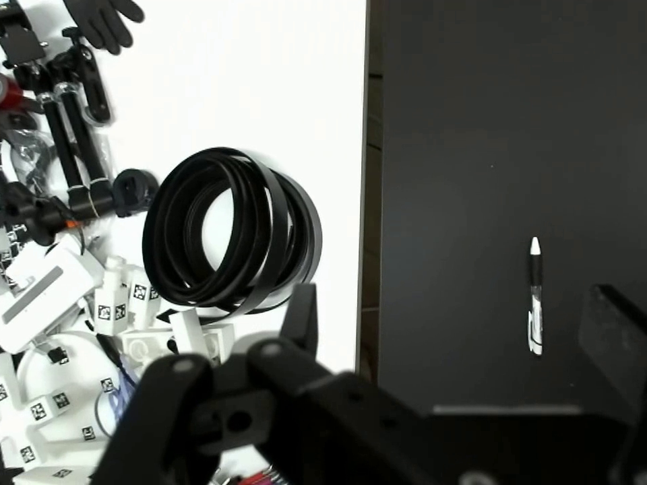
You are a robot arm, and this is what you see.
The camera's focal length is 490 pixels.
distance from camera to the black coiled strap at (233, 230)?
Roughly 58.6 cm.
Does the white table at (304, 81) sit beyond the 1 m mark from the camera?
no
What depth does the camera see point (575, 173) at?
About 51.1 cm from the camera.
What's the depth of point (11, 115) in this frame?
Roughly 75.2 cm.
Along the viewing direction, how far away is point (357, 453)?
8.2 cm or so.
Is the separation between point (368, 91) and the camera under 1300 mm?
yes
